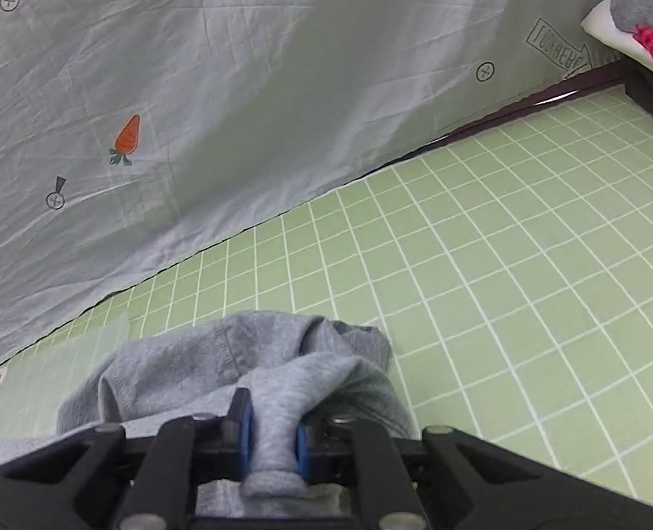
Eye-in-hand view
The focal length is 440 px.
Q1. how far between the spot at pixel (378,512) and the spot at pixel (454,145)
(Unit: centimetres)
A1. Roughly 53.7 centimetres.

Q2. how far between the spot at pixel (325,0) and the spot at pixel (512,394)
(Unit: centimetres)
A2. Roughly 41.6 centimetres.

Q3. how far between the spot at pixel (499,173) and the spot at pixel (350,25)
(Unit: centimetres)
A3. Roughly 23.0 centimetres.

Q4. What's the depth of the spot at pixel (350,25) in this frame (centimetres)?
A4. Maybe 44.2 centimetres.

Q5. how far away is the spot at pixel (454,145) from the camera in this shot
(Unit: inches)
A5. Estimated at 21.1 inches.

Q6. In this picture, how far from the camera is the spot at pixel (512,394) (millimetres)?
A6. Depth: 272 millimetres.

